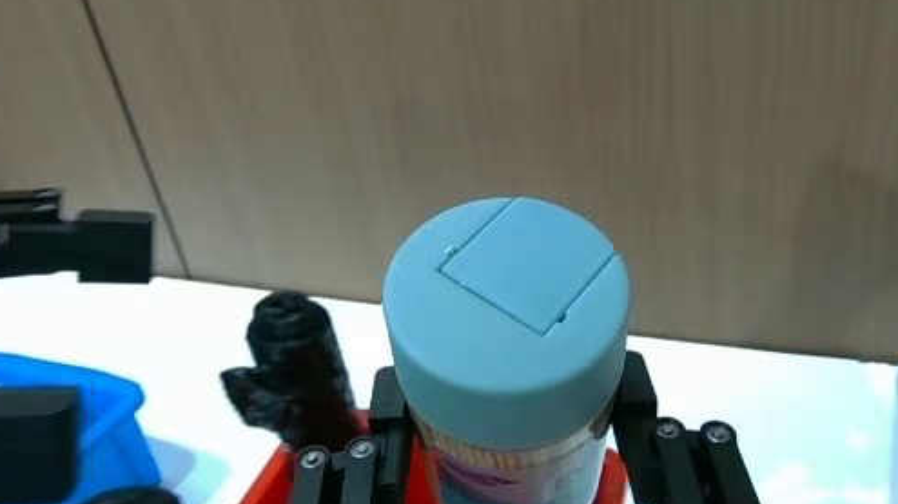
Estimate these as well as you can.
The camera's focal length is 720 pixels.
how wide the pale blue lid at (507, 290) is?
4.3cm.

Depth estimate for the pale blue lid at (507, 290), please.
13.2cm.

